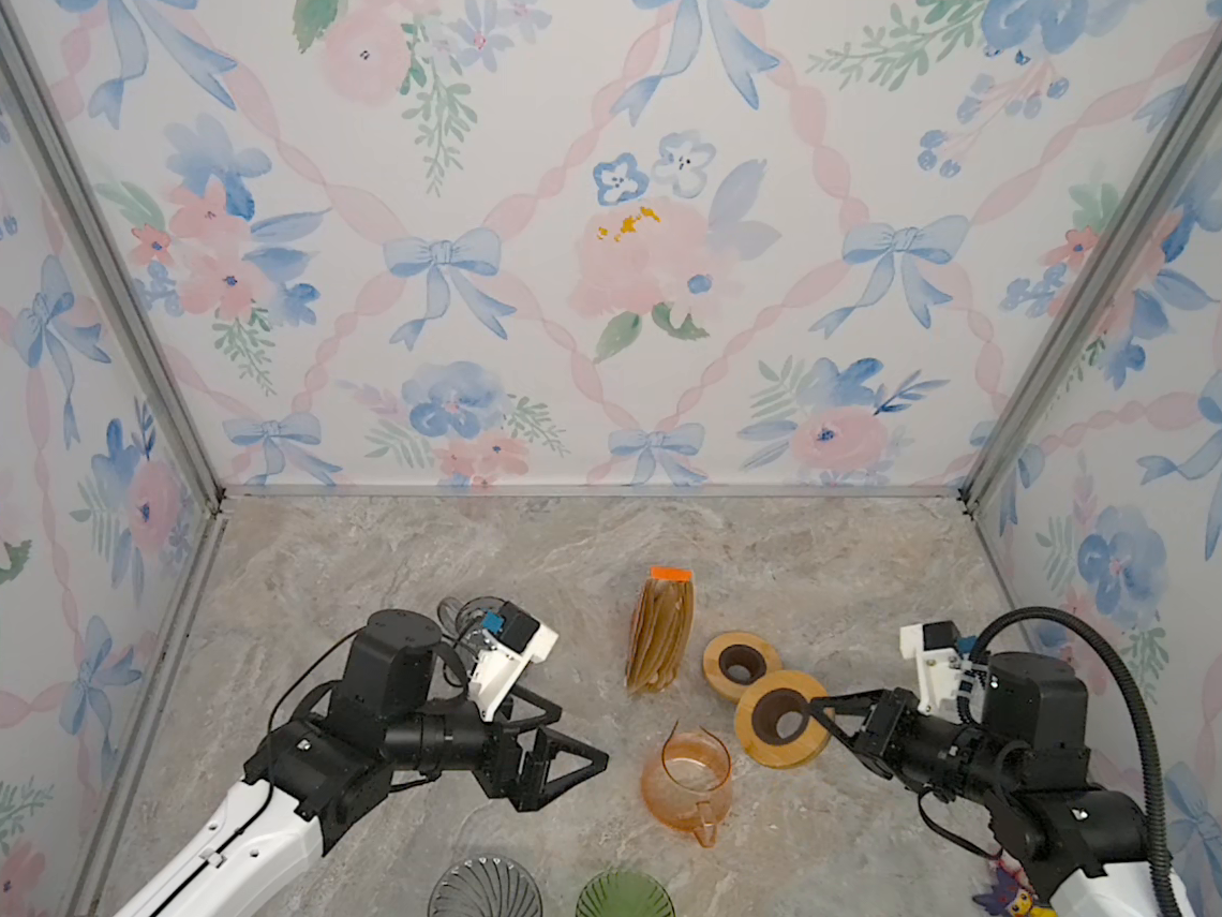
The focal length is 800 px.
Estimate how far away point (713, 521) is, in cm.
122.0
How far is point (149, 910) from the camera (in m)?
0.457
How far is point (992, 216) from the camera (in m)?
0.952
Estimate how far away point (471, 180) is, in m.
0.930
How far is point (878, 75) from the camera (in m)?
0.850
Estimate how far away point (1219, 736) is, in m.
0.832
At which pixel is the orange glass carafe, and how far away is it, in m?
(681, 793), 0.952 m
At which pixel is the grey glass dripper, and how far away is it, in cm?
(487, 914), 82.3 cm
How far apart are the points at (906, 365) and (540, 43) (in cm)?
64.1
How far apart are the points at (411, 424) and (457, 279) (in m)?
0.248
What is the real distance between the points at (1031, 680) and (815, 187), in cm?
63.4
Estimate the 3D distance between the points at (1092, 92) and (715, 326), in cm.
45.5
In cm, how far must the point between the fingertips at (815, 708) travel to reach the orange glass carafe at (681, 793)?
24.1
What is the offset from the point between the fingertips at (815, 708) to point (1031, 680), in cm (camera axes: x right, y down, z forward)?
9.5, -5.2, -18.9
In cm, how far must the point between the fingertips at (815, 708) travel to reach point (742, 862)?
22.1
